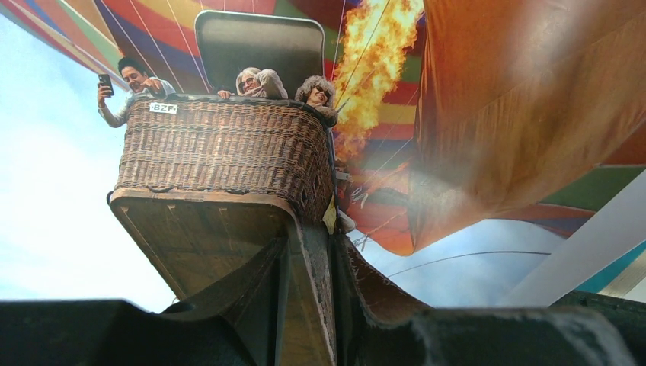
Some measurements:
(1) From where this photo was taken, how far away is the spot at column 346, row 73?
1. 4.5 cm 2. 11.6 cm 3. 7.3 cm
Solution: 2.
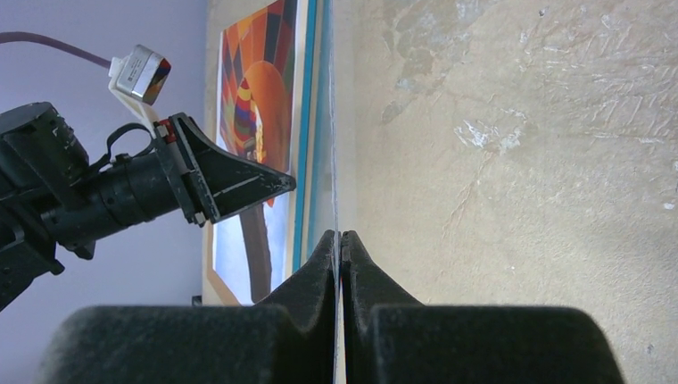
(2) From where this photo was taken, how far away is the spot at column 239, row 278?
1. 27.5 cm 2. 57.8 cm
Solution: 2.
